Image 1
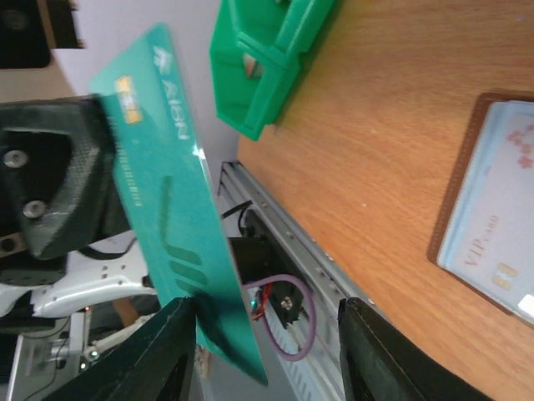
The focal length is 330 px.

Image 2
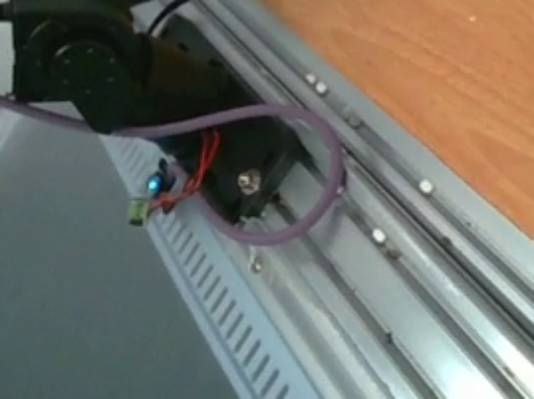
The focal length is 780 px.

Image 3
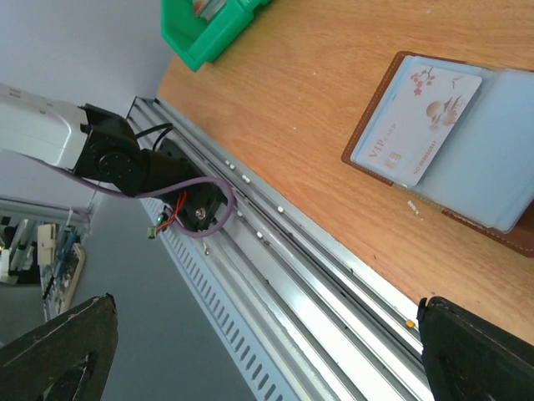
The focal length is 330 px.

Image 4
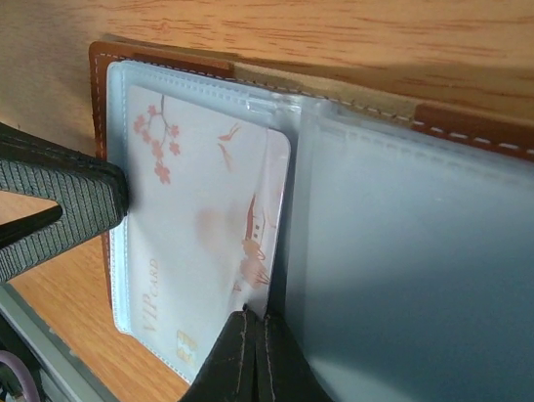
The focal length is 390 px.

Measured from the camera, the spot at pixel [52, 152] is 10.5 cm away.
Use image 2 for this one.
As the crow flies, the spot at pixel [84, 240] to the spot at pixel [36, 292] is 6.8 cm.
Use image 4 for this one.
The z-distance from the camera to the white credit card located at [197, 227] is 9.5 cm.
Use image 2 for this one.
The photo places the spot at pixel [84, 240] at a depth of 60.1 cm.
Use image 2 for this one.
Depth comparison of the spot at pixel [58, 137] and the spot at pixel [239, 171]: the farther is the spot at pixel [58, 137].
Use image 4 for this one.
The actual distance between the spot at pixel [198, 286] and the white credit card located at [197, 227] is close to 1.7 cm.
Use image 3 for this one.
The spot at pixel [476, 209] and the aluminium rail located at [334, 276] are 12.8 cm apart.
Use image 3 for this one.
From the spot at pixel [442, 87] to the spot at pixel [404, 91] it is 2.8 cm.
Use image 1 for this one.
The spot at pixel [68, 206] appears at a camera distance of 11.0 cm.
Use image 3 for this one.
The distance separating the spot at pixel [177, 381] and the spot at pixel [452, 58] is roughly 43.2 cm.
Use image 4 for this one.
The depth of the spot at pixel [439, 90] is 6.1 cm.
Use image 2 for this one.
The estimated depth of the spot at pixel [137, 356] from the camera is 51.1 cm.
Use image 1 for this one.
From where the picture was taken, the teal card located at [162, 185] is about 8.4 cm away.
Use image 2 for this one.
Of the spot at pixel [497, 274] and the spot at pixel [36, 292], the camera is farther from the spot at pixel [36, 292].
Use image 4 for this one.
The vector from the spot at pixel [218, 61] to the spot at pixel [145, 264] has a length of 6.3 cm.
